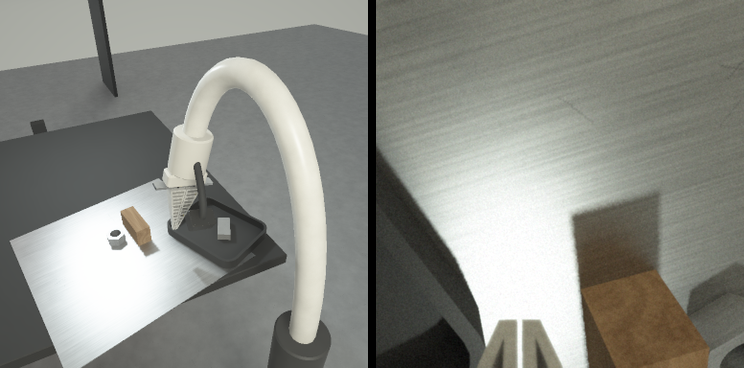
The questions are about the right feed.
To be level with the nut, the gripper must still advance seventy-three millimetres.
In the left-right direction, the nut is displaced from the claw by ninety-five millimetres right.
